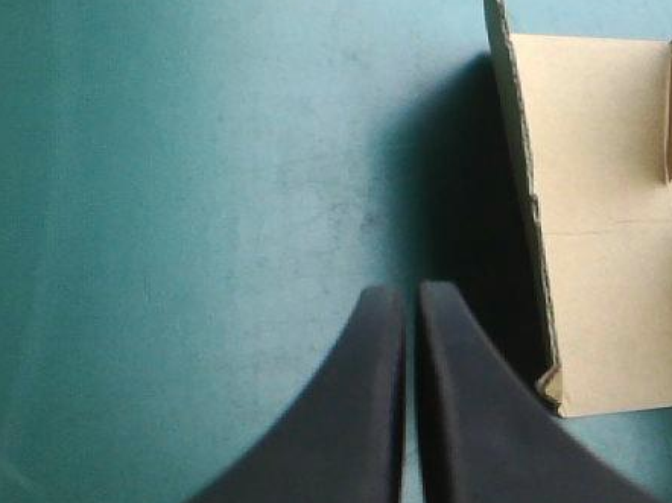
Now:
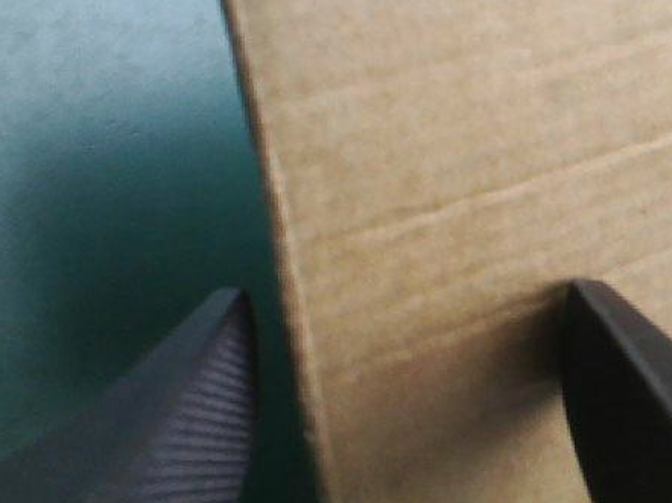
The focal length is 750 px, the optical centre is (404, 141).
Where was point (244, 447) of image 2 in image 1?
on the gripper
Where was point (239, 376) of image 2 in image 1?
on the gripper
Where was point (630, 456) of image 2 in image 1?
on the gripper
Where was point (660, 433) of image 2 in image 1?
on the gripper
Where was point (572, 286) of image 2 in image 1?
on the gripper
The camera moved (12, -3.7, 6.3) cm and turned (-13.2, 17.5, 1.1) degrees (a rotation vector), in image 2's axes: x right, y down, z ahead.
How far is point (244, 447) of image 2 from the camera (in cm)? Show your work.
In image 1: it moves with the camera, so can't triangulate
Estimated depth ≈ 11.1 cm
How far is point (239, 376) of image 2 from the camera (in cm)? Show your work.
In image 1: it moves with the camera, so can't triangulate
Estimated depth ≈ 10.7 cm
